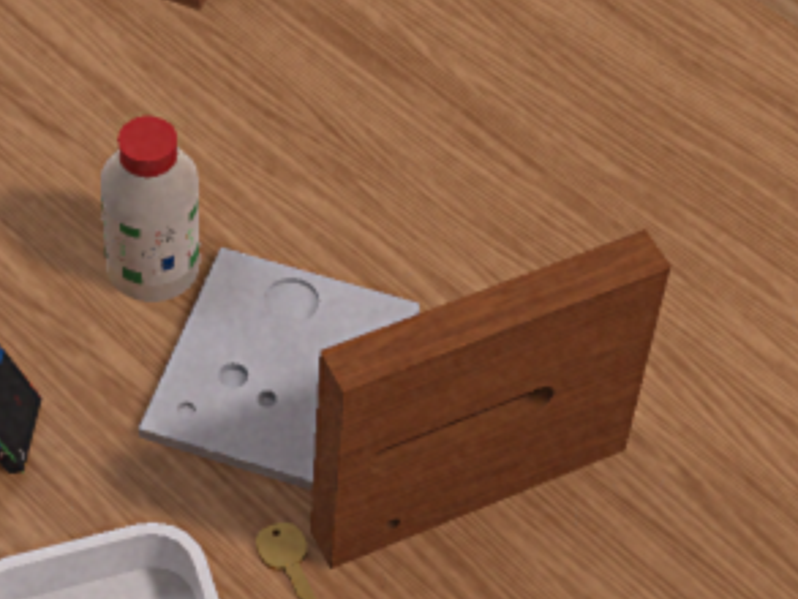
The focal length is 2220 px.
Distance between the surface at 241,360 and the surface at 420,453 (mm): 143
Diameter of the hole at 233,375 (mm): 16
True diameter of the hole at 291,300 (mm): 30
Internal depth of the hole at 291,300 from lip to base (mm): 4
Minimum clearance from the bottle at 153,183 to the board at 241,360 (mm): 8
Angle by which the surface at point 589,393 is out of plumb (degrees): 0
